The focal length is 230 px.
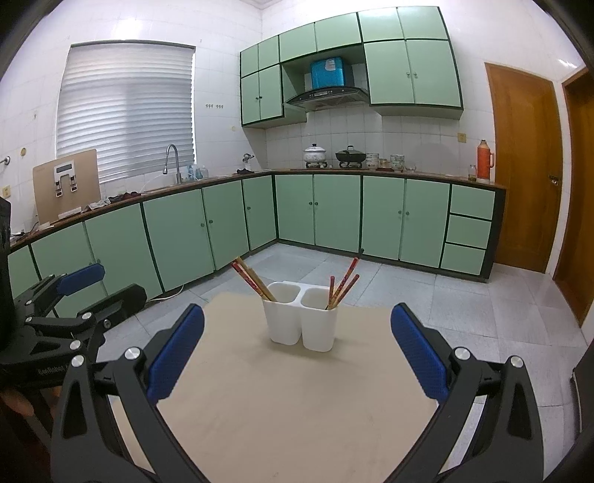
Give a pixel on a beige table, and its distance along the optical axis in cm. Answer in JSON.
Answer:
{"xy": [293, 408], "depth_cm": 31.2}

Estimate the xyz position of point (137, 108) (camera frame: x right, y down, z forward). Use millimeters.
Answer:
(-1429, -1197, 1370)

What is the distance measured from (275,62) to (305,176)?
1.350 m

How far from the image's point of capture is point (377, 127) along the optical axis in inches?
78.23

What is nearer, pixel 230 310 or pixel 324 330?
pixel 324 330

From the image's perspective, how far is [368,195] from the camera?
1.776 metres

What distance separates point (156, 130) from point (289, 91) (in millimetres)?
1415

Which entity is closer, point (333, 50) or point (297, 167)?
point (333, 50)

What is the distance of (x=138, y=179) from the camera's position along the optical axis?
1.578 m

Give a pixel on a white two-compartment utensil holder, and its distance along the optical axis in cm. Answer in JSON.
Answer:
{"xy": [302, 323], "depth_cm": 43.0}

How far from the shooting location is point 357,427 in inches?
10.45

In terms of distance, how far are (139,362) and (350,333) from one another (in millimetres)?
486

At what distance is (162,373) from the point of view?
7.2 centimetres

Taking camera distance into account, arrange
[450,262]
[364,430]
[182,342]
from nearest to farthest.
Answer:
[182,342] < [364,430] < [450,262]

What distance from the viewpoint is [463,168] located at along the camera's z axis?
1.637m

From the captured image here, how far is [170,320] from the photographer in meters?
1.260

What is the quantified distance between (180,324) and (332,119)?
8.466 feet

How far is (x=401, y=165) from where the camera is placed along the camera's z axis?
163.4cm

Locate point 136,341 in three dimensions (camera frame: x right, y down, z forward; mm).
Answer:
(-984, 598, 1034)
